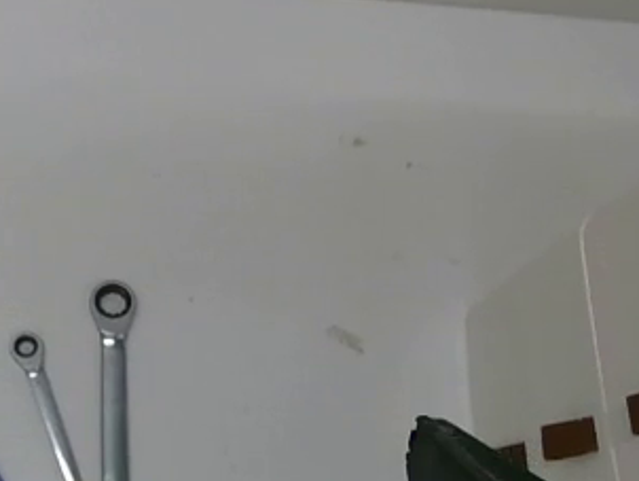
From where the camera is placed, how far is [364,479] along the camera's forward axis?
573 millimetres

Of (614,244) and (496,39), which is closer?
(614,244)

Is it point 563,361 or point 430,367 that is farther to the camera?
point 430,367

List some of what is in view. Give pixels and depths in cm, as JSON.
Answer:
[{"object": "wrenches", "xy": [117, 458], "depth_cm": 52.4}]

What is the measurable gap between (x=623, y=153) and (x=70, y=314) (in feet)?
1.613

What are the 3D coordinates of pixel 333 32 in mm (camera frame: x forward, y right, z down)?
(729, 9, -172)

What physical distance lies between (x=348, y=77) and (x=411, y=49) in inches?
2.70

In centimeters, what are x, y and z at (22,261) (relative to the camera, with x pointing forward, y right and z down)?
(56.5, -20.8, 1.4)

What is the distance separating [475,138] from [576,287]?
9.32 inches

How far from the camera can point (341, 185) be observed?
0.669 m

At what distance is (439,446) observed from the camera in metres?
0.131

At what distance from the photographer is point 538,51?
2.576 ft

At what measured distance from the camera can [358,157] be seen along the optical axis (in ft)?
2.243

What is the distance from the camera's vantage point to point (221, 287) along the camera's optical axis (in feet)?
1.977

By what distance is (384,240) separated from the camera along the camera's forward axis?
65.9cm

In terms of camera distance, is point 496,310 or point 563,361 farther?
point 496,310

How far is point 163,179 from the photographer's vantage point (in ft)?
2.052

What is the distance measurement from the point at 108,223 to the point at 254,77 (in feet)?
0.585
